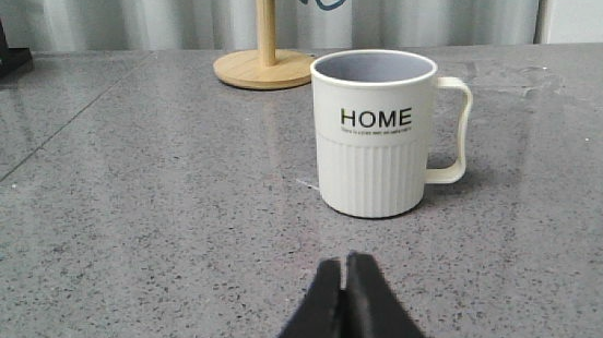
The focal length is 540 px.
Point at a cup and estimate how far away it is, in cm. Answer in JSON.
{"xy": [373, 94], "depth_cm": 32.0}
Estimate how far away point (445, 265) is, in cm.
31.6
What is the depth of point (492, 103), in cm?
56.8
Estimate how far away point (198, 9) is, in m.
0.77
